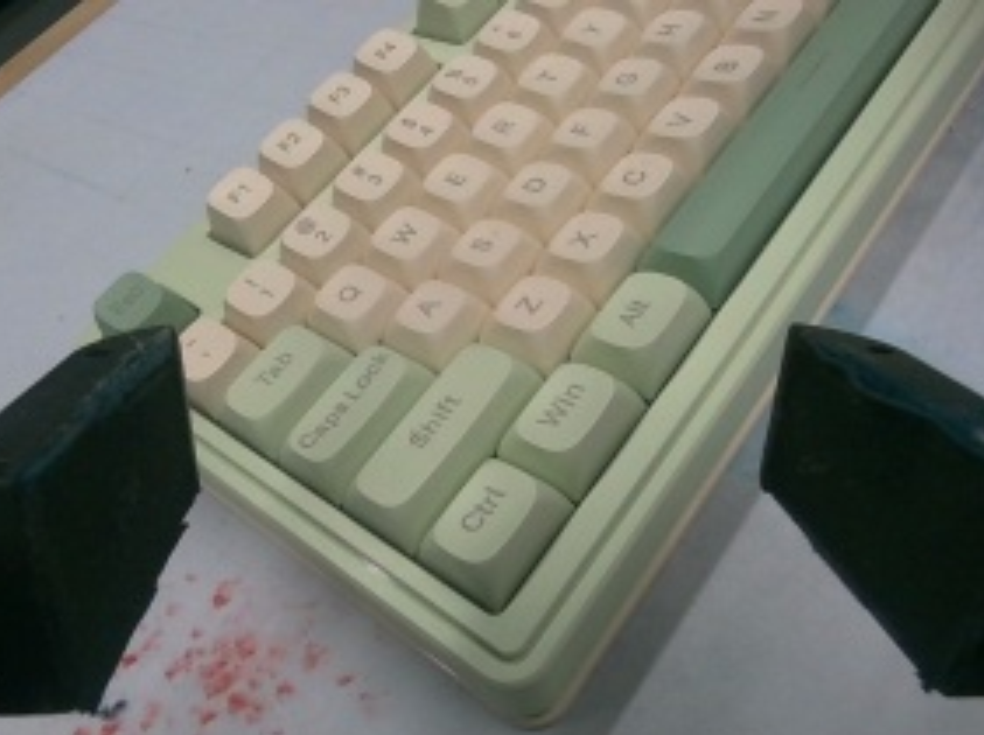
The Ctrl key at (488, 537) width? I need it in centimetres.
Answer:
1.7
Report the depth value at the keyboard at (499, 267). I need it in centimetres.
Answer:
15.5
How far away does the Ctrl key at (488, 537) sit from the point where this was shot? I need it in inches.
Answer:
4.8
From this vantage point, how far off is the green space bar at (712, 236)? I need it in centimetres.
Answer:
14.4
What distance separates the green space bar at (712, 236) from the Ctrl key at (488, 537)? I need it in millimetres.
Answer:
73
